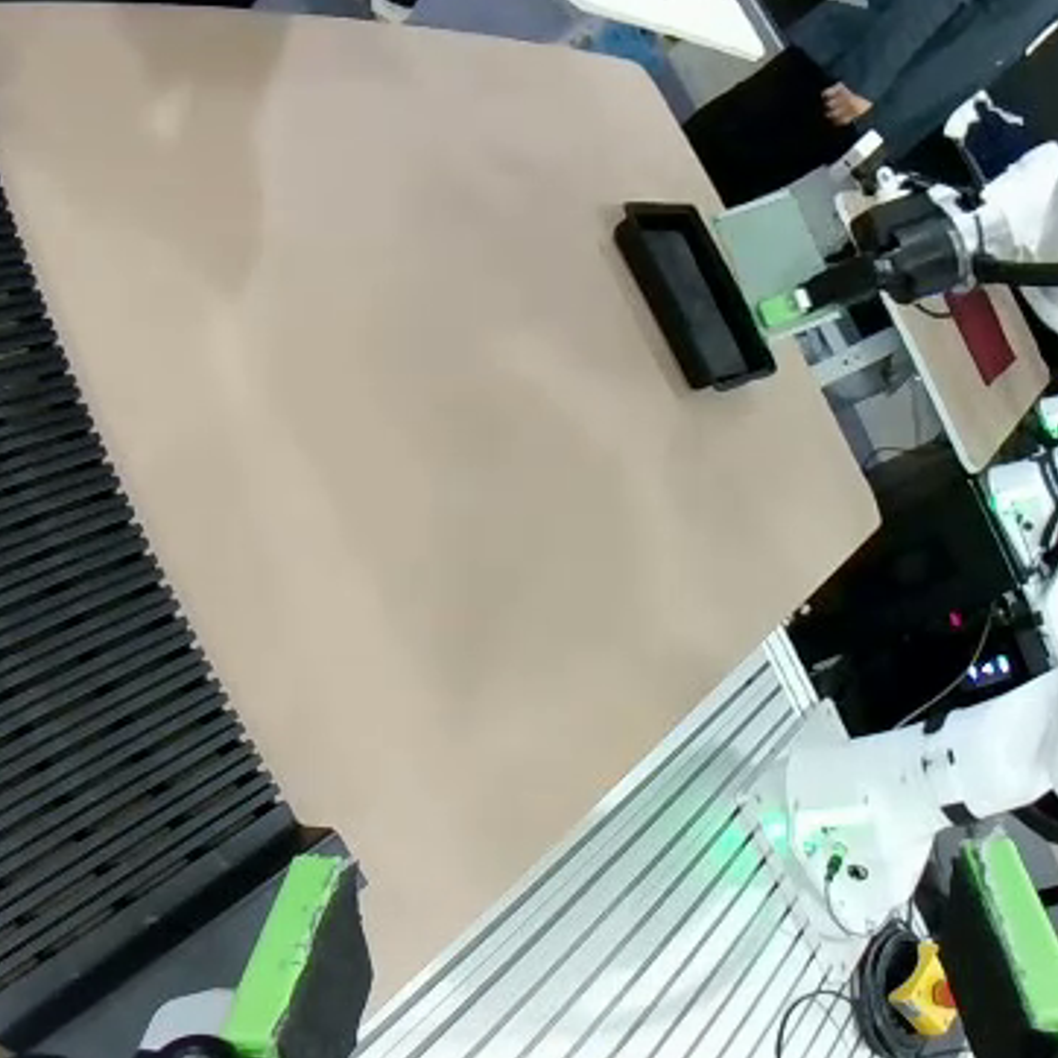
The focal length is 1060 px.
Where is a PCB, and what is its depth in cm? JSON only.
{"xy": [778, 252], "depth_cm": 108.4}
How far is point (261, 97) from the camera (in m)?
0.616
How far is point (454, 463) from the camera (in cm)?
65.5
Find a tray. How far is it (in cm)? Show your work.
Pixel: (688, 296)
Edge pixels: (646, 204), (736, 384)
Apparent size = sqrt((736 - 646)**2 + (384 - 204)**2) = 201 px
True size ~ 18.9 cm
Depth = focal length * true size / apparent size = 1060 * 18.9 / 201 = 99.7 cm
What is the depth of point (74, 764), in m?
0.377
